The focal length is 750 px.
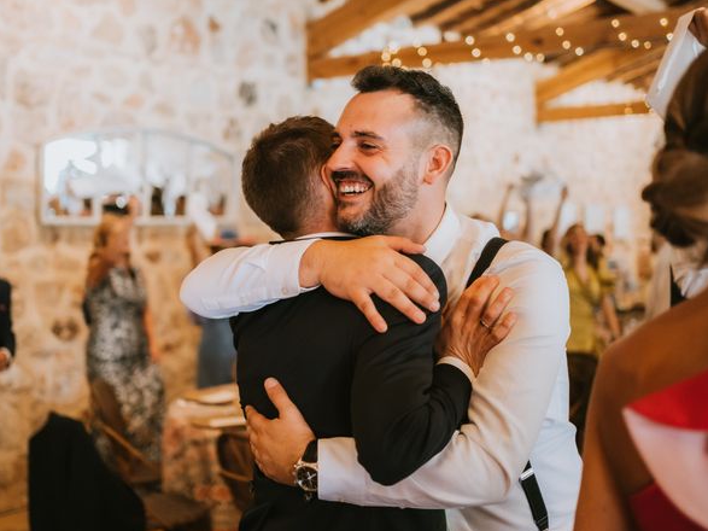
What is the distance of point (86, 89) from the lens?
16.6 ft

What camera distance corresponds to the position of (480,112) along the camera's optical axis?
884 cm

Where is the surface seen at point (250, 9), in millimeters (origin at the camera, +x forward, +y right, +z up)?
(6120, -843, 2084)

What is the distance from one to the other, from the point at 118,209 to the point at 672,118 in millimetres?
4553

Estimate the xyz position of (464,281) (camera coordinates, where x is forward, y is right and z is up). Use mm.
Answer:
(1423, 211, -31)

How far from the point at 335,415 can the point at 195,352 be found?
4.69 meters

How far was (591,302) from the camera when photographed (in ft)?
16.6

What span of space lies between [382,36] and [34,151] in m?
3.85

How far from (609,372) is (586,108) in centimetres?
905

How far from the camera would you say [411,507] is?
3.94ft

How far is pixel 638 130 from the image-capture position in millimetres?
12171

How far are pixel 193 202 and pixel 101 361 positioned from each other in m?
1.59

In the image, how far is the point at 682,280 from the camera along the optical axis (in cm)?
186

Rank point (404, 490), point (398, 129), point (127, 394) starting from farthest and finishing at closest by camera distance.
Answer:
1. point (127, 394)
2. point (398, 129)
3. point (404, 490)

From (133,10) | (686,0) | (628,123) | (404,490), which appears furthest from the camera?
(628,123)

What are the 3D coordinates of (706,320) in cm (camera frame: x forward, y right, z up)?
(75, 35, -5)

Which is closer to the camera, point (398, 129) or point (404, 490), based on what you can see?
point (404, 490)

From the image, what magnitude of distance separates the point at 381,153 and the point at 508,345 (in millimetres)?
461

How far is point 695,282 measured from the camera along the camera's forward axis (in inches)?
66.4

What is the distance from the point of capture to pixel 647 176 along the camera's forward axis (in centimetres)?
1205

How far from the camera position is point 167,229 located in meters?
5.47

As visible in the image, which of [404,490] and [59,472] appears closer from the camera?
[404,490]

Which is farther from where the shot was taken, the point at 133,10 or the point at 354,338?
the point at 133,10
